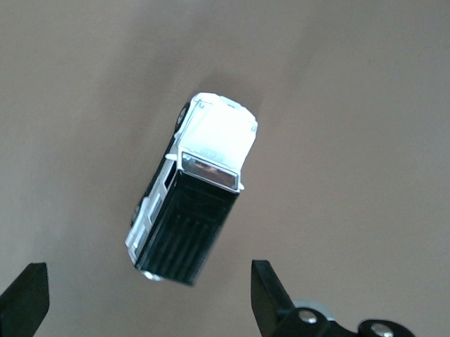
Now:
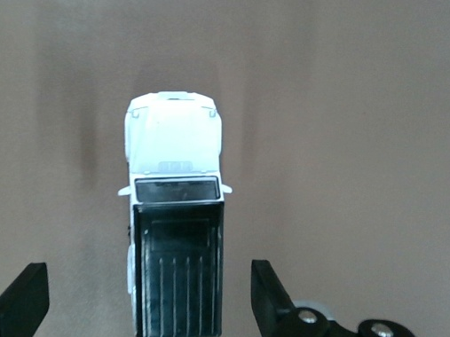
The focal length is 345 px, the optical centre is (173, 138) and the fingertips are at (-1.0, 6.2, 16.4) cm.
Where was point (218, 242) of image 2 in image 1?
[223, 220]
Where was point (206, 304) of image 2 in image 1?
[193, 260]
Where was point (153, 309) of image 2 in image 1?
[157, 247]
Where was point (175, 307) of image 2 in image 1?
[172, 252]
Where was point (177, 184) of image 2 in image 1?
[209, 167]
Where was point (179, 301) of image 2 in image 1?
[177, 249]
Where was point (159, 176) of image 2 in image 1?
[199, 157]
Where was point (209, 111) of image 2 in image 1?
[252, 126]
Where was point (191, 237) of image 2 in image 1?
[206, 208]
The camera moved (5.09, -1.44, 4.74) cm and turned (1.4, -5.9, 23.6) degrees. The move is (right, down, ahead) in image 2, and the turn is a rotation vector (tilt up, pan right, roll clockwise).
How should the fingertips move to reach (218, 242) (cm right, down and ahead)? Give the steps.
Match in image 1: (223, 220)
Lens distortion: small
Corrected for the turn = (223, 220) rotated by (-1.4, 5.9, -23.6) degrees = (291, 196)
Disparity in x = 291 - 218 = 73 px
Pixels from centre = 291 - 173 = 118 px
Depth = (focal length * move right - pixels from centre * move ahead) / disparity = (345 * 5.09 - 118 * 4.74) / 73 = (1756.05 - 559.32) / 73 = 1196.73 / 73 = 16.4 cm
Right of the camera = (x - centre x) * depth / focal length = (218 - 173) * 16.4 / 345 = 2.1 cm
Down from the camera = (y - centre y) * depth / focal length = (242 - 138) * 16.4 / 345 = 4.9 cm
Offset = (right, down, depth) - fingertips = (2.1, 4.9, 16.4) - (-1.0, 6.2, 16.4) = (3.1, -1.3, 0.0) cm
Would closing now pinch that exact spot? maybe
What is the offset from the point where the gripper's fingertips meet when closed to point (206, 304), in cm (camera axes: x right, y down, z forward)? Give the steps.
Match in image 1: (193, 260)
Lens distortion: small
Corrected for the turn = (193, 260) rotated by (-1.4, 5.9, -23.6) degrees = (279, 246)
Disparity in x = 279 - 206 = 73 px
Pixels from centre = 279 - 173 = 106 px
Depth = (focal length * move right - pixels from centre * move ahead) / disparity = (345 * 5.09 - 106 * 4.74) / 73 = (1756.05 - 502.44) / 73 = 1253.61 / 73 = 17.2 cm
Right of the camera = (x - centre x) * depth / focal length = (206 - 173) * 17.2 / 345 = 1.6 cm
Down from the camera = (y - centre y) * depth / focal length = (304 - 138) * 17.2 / 345 = 8.3 cm
Offset = (right, down, depth) - fingertips = (1.6, 8.3, 17.2) - (-1.0, 6.2, 16.4) = (2.6, 2.1, 0.8) cm
Would closing now pinch that exact spot? no
